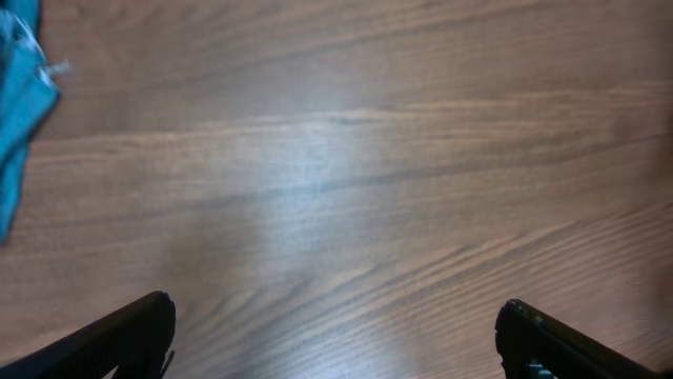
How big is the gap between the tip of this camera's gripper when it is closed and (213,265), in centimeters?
25.1

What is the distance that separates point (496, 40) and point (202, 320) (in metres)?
0.449

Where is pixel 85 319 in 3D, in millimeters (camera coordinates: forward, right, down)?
(288, -215, 110)

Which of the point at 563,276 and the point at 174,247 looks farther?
the point at 563,276

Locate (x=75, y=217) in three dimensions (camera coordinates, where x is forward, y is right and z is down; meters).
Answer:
(0.293, -0.227, 0.023)

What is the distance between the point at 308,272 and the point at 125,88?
0.241 m

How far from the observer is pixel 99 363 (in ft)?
0.221

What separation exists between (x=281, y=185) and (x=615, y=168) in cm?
42.9

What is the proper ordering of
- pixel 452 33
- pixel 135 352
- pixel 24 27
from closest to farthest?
pixel 135 352 < pixel 24 27 < pixel 452 33

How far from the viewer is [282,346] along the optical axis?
1.061ft

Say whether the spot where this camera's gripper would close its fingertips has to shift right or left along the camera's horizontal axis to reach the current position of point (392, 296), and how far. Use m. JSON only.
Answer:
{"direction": "right", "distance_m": 0.058}

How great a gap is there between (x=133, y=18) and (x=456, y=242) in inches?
15.56

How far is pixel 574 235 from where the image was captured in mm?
414

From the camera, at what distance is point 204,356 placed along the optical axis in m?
0.307

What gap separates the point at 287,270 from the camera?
331 millimetres

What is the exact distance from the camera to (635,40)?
46.6 cm

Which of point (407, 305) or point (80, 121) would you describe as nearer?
point (80, 121)

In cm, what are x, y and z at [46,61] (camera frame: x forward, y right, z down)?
(29.3, -25.2, -11.2)

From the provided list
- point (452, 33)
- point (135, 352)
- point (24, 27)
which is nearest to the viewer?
point (135, 352)

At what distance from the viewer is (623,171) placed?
17.34 inches

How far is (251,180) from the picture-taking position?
13.00 inches

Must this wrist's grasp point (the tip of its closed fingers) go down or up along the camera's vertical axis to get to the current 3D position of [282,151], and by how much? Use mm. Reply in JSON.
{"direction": "up", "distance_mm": 73}

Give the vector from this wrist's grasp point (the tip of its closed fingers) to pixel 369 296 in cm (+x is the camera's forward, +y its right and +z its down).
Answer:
(25.2, 3.3, 7.4)

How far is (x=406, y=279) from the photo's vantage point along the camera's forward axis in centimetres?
35.8

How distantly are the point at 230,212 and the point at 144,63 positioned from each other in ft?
0.525

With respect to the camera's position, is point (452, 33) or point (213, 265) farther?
point (452, 33)

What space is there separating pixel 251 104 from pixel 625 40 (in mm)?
508
